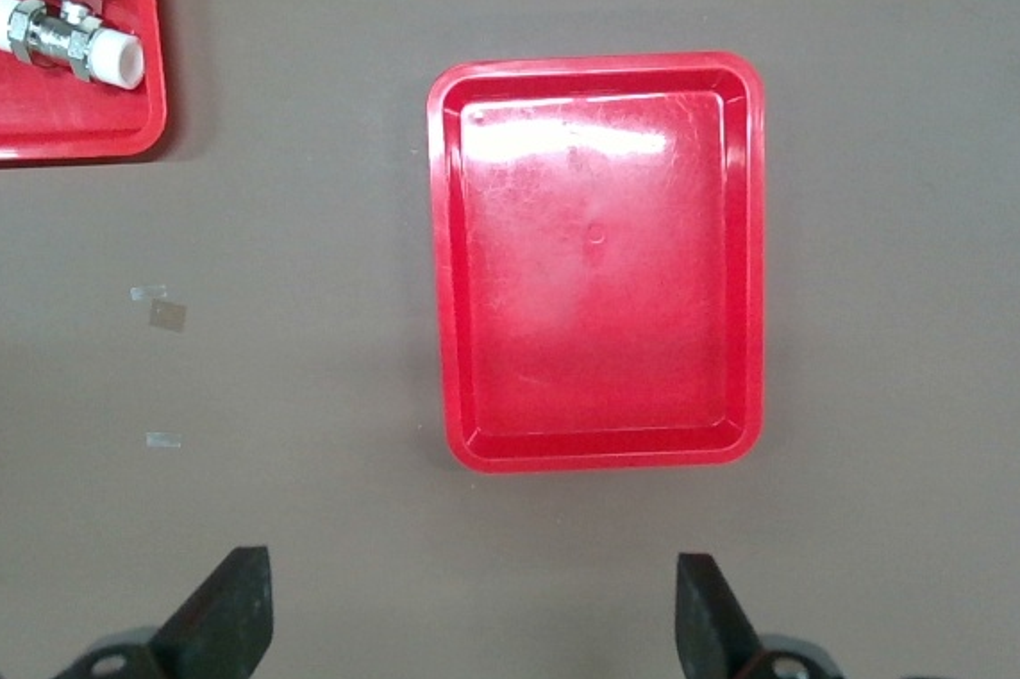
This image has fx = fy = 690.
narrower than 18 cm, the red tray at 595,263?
no
